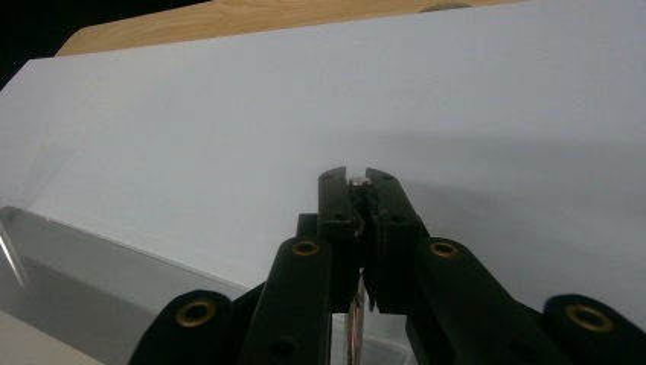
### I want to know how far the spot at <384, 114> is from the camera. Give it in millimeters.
171 millimeters

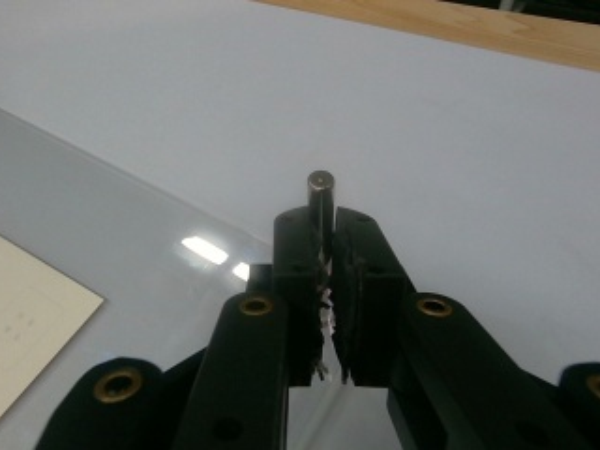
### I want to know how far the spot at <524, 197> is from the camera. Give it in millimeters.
173 millimeters

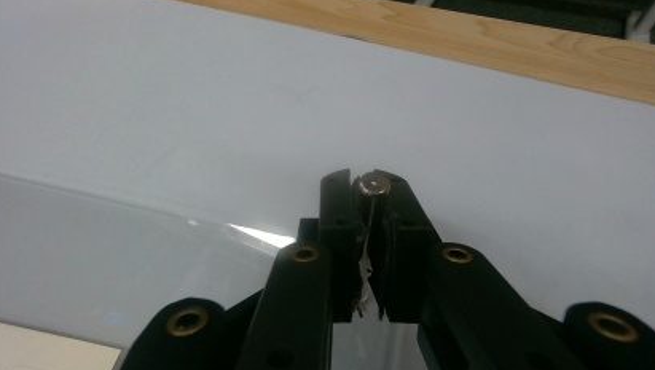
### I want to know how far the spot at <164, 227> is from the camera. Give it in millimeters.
149 millimeters

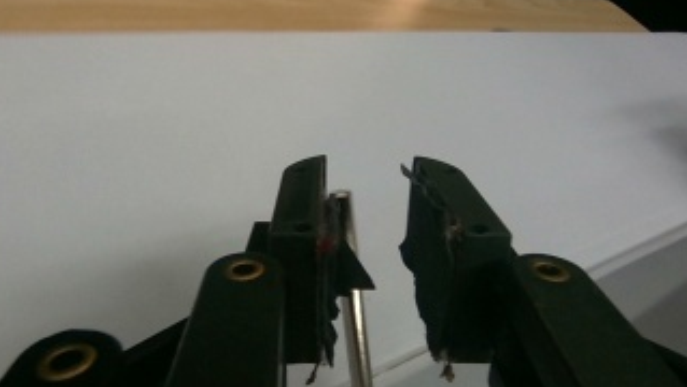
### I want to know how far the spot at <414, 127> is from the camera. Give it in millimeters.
244 millimeters

